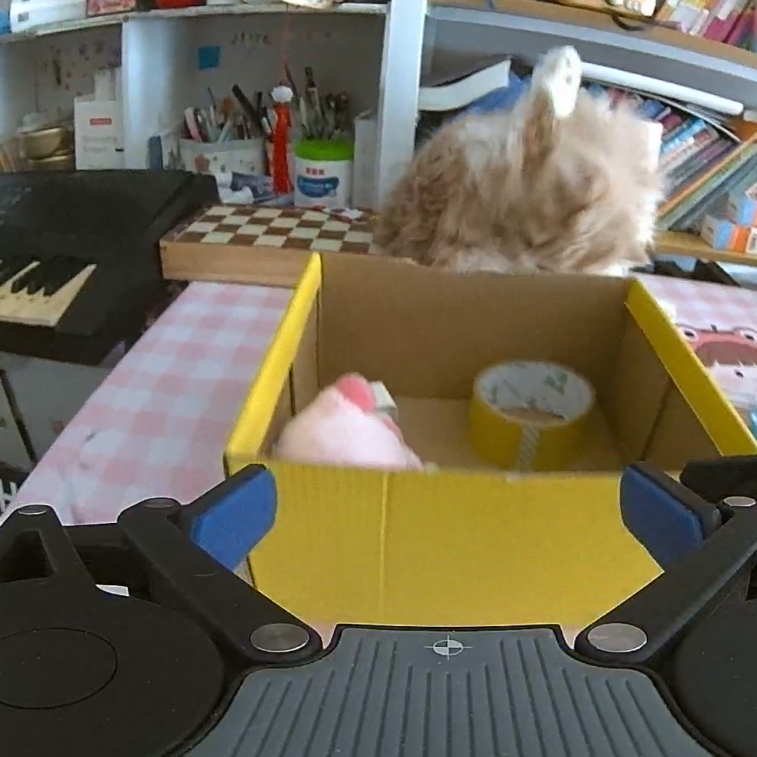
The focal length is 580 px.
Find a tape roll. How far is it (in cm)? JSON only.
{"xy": [510, 437], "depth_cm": 37.0}
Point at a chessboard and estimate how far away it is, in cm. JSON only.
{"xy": [257, 246], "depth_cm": 57.3}
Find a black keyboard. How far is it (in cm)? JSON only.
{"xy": [48, 266], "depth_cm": 53.7}
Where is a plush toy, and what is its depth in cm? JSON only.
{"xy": [339, 430], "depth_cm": 26.1}
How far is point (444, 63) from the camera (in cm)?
87.0
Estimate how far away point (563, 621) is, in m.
0.269
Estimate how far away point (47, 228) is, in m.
0.584
